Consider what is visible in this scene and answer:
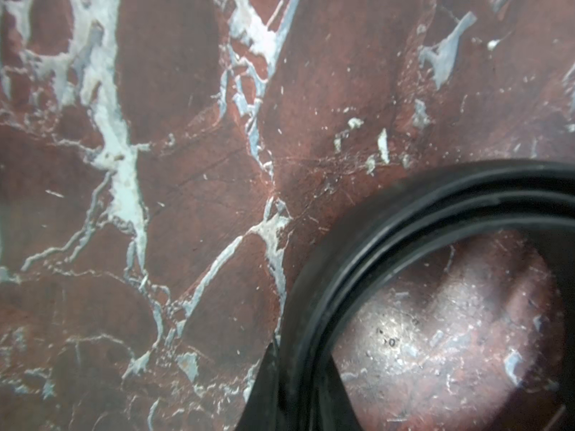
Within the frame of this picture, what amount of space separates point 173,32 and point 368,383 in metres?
0.16

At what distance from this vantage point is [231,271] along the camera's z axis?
10.8 cm

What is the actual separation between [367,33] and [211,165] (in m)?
0.08

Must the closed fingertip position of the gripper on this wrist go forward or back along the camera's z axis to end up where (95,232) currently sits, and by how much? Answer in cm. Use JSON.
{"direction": "forward", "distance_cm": 1.8}

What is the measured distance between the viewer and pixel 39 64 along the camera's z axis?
0.348ft

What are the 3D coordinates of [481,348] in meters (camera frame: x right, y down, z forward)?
(0.083, 0.054, 0.100)

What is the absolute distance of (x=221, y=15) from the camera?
0.10m

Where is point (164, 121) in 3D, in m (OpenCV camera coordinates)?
(-0.051, -0.037, 0.103)

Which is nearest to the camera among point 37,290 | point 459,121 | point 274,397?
point 274,397

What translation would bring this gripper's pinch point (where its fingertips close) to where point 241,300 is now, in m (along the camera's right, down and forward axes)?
(-0.025, -0.014, 0.014)

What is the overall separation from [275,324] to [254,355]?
0.059 feet

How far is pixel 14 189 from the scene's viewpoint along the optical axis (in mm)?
115

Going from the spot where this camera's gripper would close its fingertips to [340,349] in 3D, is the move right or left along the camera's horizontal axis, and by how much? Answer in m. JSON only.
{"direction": "right", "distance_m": 0.020}

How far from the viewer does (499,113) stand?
0.291ft

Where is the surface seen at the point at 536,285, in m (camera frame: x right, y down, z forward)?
(0.102, 0.027, 0.095)

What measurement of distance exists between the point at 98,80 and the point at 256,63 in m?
0.07

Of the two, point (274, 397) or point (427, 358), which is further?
point (427, 358)

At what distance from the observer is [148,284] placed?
11.3 cm

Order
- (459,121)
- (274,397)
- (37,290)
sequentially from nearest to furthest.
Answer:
(274,397), (459,121), (37,290)

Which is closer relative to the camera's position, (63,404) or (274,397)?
(274,397)

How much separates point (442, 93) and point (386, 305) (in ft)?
0.27

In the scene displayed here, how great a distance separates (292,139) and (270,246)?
43 millimetres

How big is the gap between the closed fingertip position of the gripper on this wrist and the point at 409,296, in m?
0.05

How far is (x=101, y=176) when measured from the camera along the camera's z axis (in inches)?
4.30

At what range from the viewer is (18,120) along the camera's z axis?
0.361ft

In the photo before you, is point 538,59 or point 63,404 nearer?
point 538,59

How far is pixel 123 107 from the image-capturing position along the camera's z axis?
0.343ft
